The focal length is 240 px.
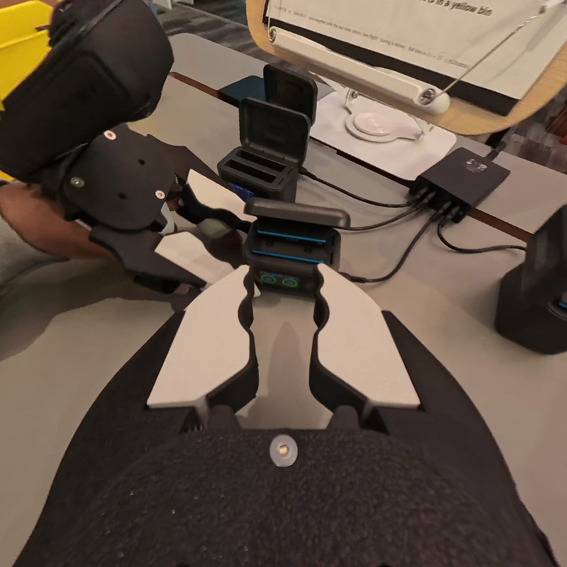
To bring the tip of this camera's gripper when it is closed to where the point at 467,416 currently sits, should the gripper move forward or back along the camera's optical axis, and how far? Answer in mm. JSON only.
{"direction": "back", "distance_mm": 85}

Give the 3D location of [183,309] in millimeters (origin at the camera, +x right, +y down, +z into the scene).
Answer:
(-89, 23, 212)

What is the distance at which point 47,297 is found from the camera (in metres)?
0.213

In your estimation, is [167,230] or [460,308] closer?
[167,230]

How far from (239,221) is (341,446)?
0.185 metres

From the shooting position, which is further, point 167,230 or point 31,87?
point 167,230

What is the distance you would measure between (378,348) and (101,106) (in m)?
0.131

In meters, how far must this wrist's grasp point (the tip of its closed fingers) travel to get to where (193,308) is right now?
0.064

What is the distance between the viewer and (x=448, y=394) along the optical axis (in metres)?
0.064

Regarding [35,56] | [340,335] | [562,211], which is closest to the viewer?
[340,335]

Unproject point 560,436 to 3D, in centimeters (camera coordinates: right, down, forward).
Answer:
(20.0, 11.1, 17.2)

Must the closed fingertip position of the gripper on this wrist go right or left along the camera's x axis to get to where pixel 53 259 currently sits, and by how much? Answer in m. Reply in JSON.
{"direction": "left", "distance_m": 0.172}

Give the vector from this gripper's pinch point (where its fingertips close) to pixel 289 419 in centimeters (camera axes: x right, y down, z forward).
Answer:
(0.4, 10.7, 2.8)

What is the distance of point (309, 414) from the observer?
0.570 ft

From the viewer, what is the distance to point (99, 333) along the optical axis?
0.198 metres

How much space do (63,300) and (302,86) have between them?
1.049 feet

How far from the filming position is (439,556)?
0.037 metres

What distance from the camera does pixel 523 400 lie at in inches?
7.22

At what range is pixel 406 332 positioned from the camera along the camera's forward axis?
0.274 feet

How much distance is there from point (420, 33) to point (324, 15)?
0.337ft

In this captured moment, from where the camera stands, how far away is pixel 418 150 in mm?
345

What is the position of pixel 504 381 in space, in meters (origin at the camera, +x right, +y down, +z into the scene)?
(0.177, 0.078, 0.190)

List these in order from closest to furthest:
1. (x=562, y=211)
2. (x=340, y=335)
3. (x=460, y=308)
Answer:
(x=340, y=335) < (x=562, y=211) < (x=460, y=308)

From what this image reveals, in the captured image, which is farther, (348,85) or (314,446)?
(348,85)

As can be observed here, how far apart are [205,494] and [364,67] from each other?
312 millimetres

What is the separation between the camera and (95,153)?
139mm

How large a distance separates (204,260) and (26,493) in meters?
0.180
